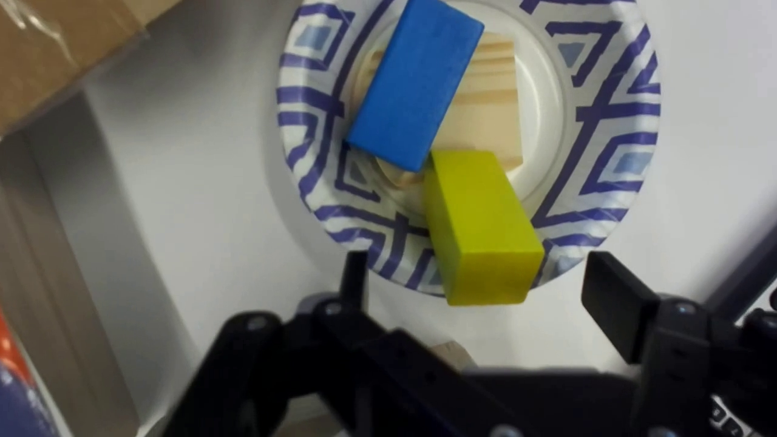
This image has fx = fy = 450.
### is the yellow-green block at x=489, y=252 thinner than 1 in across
no

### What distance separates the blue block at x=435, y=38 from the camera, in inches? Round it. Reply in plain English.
Its depth is about 6 in.

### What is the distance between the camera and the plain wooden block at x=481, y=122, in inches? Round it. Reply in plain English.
Roughly 8 in from the viewpoint.

